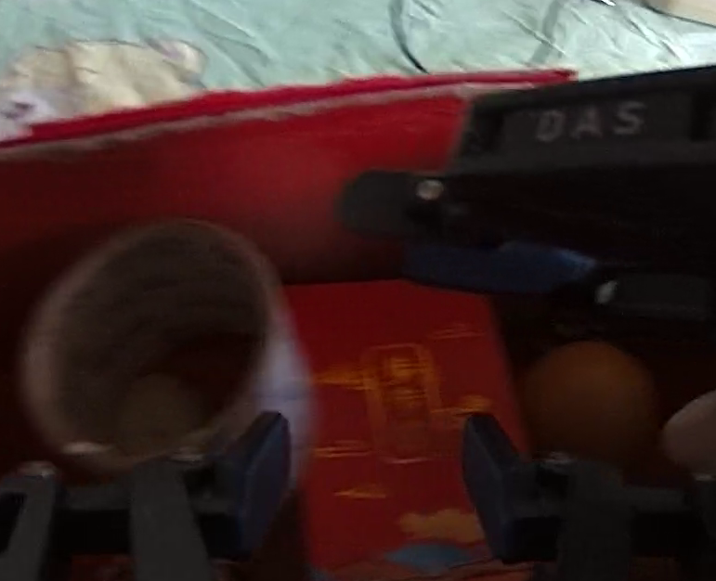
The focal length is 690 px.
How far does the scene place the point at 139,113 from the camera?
198 millimetres

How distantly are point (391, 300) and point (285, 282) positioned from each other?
4.2 cm

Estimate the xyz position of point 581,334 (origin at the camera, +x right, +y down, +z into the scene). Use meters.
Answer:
(0.095, 0.019, 0.282)

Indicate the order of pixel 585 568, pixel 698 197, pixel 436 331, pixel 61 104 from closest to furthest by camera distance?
1. pixel 585 568
2. pixel 698 197
3. pixel 436 331
4. pixel 61 104

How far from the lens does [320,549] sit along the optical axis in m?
0.208

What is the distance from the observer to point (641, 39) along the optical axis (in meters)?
0.505

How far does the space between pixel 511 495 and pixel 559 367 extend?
16.1 cm

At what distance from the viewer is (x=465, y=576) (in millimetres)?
207

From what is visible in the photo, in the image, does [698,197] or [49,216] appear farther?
[49,216]

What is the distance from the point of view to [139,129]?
7.68 inches

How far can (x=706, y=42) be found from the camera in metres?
0.517

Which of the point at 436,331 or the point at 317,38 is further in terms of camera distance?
the point at 317,38

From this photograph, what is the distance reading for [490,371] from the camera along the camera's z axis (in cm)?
25.3

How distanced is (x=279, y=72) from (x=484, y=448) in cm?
35.7

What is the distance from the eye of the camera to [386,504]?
0.720ft

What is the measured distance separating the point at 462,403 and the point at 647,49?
39.4 centimetres

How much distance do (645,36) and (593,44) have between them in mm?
61

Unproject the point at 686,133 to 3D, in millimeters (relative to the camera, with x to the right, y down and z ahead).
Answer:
(49, -23, 92)

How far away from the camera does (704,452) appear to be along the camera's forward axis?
5.08 inches

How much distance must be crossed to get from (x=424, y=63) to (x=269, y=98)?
27.0cm

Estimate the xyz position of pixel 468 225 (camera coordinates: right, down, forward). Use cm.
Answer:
(2.5, -1.5, 15.7)

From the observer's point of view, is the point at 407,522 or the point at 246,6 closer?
the point at 407,522

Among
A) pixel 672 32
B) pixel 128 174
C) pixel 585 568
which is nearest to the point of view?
pixel 585 568
